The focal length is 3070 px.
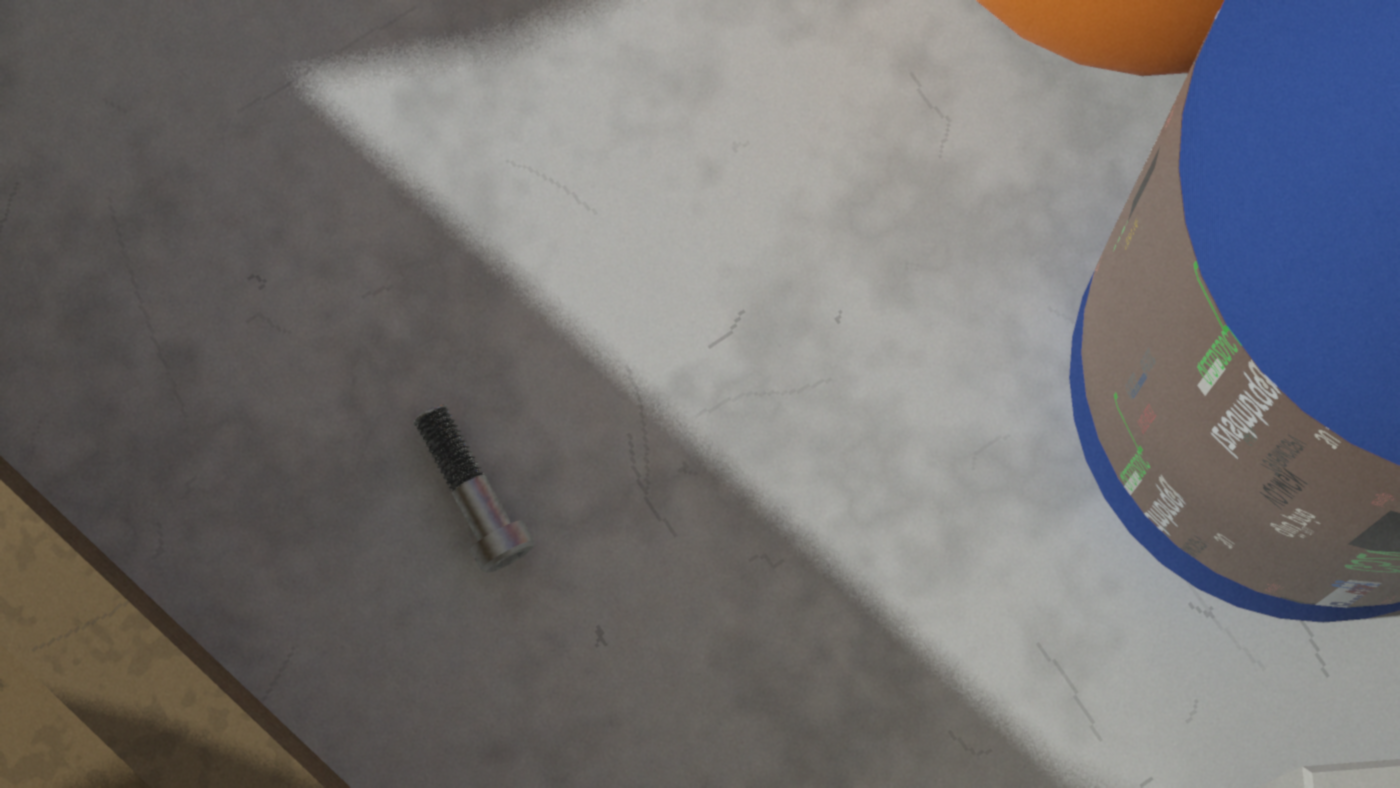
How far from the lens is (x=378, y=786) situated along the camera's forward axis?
389mm

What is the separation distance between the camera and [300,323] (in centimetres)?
40.1

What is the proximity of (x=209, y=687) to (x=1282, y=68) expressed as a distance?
125 mm

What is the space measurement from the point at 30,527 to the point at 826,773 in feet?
0.378

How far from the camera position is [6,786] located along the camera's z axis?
0.386 meters

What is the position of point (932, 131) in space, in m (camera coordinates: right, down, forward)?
(0.031, -0.035, 0.406)

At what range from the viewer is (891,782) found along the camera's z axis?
1.275 ft

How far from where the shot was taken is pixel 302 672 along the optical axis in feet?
1.287

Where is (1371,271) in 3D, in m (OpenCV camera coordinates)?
(0.060, -0.011, 0.272)

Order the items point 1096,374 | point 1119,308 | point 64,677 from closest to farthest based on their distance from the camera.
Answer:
point 64,677 → point 1119,308 → point 1096,374

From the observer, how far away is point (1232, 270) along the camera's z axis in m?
0.289

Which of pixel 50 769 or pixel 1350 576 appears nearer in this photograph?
pixel 1350 576

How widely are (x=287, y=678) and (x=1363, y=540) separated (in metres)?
0.139

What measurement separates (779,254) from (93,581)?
118 mm

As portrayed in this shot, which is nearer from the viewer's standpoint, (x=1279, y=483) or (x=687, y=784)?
(x=1279, y=483)

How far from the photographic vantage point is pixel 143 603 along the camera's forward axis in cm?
35.2

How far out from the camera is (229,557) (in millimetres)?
395

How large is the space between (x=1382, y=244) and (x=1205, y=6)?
10.0 centimetres

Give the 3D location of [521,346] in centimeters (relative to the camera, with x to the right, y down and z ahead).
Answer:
(-2.3, -0.6, 40.1)

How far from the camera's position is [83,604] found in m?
0.318

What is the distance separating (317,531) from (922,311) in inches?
3.29

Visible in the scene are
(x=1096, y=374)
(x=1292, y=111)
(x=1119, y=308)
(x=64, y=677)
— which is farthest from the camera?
(x=1096, y=374)
